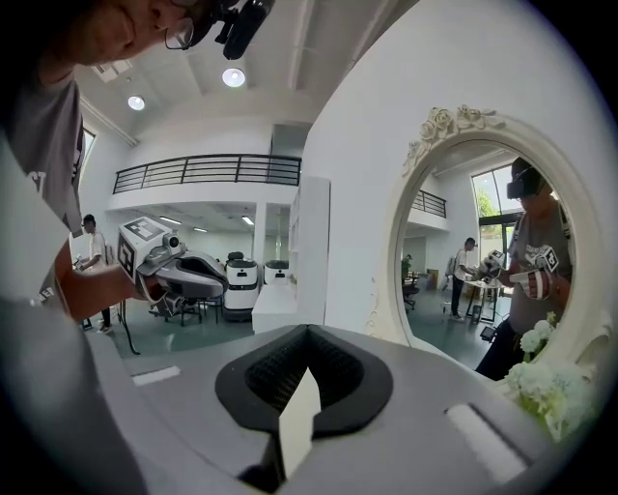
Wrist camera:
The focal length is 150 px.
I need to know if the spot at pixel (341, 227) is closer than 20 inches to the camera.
nope
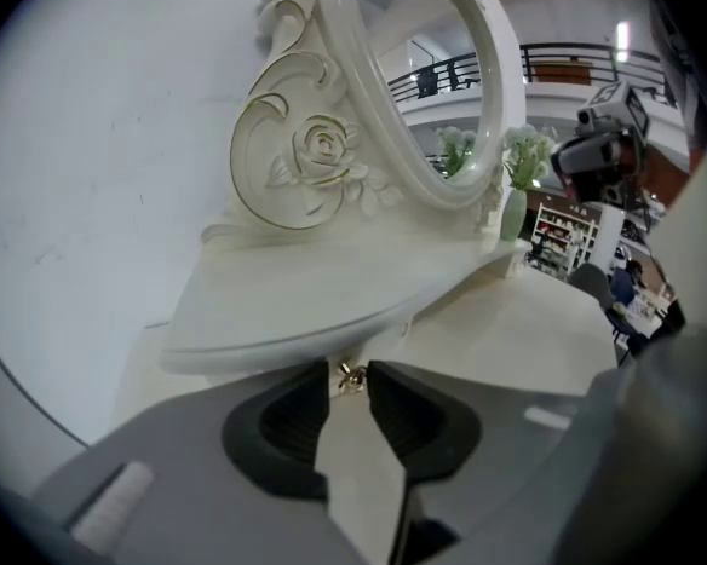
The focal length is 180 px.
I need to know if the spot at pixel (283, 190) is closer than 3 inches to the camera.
nope
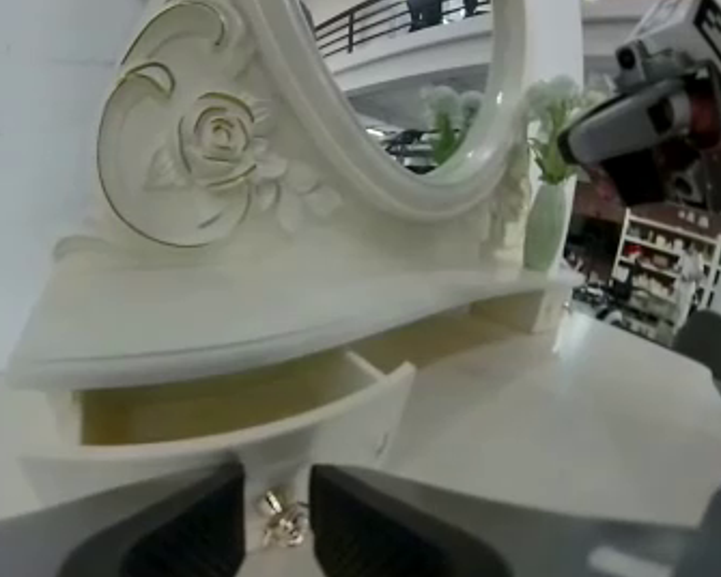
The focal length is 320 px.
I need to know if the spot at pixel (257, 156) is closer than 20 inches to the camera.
yep
